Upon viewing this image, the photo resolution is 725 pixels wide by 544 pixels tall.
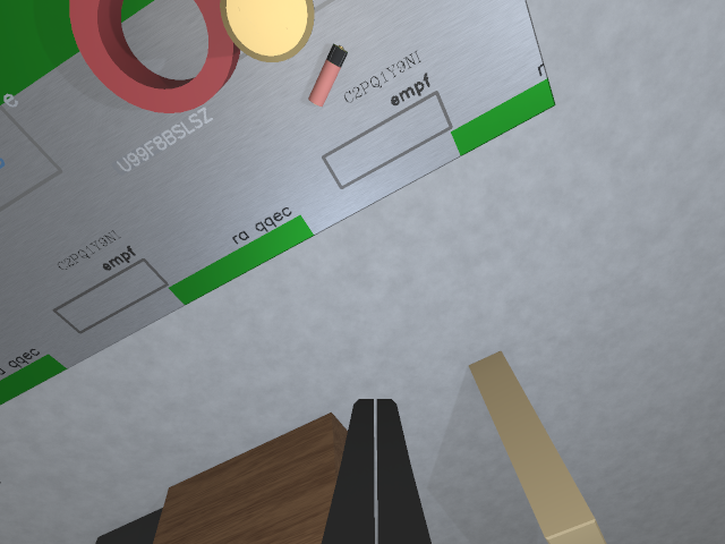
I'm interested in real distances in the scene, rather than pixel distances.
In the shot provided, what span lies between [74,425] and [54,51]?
1.42 meters

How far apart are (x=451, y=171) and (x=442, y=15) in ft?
2.52

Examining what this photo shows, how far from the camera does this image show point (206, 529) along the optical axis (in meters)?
1.40

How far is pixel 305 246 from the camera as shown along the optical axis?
47.26 inches

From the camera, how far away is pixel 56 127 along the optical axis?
0.40 m

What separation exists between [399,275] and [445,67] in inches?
35.19

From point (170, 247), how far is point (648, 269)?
1.38 m

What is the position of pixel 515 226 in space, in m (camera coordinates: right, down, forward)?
(0.418, -0.125, 1.236)

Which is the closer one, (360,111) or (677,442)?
(360,111)

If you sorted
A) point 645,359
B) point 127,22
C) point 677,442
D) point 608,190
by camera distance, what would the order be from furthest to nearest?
point 677,442 → point 645,359 → point 608,190 → point 127,22

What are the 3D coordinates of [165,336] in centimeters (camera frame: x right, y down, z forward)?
(-56.3, 18.3, 129.9)

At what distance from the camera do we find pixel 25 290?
0.47 metres

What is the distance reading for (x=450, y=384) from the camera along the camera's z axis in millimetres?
1521

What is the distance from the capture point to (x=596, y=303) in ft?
4.61

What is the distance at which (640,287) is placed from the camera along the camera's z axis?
4.570ft

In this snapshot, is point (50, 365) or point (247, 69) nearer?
point (247, 69)

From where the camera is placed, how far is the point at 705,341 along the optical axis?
1.54m

